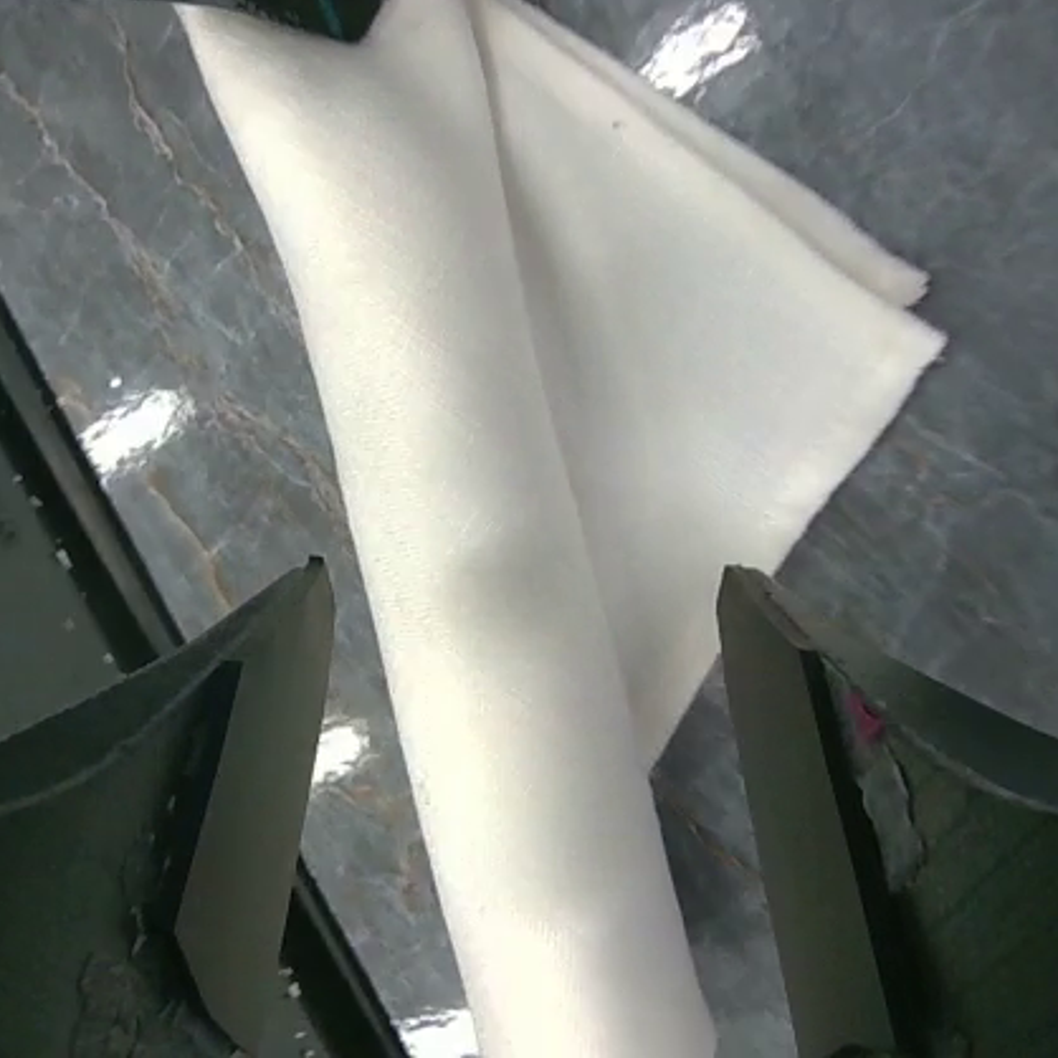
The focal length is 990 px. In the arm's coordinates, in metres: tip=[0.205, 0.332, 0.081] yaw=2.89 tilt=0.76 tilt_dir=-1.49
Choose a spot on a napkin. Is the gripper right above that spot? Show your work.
Napkin: pixel (606, 348)
Going straight down, the gripper lands at: (623, 499)
Gap right in the picture ≈ -0.004 m
Gap up in the picture ≈ 0.033 m
Picture right, in the arm's axes = (cos(yaw), sin(yaw)) = (cos(2.89), sin(2.89)) = (-0.969, 0.249)
Picture up, in the arm's axes = (-sin(yaw), cos(yaw)) = (-0.249, -0.969)
Move = gap right × picture right + gap up × picture up = -0.004 × (-0.969, 0.249) + 0.033 × (-0.249, -0.969) = (-0.004, -0.033) m
Goal = tip + move = (0.205, 0.332) + (-0.004, -0.033) = (0.201, 0.299) m
Distance to move = √((-0.004)² + (-0.033)²) = 0.033 m
Lined up (within 0.02 m)? 0.033 ≥ 0.02, so no
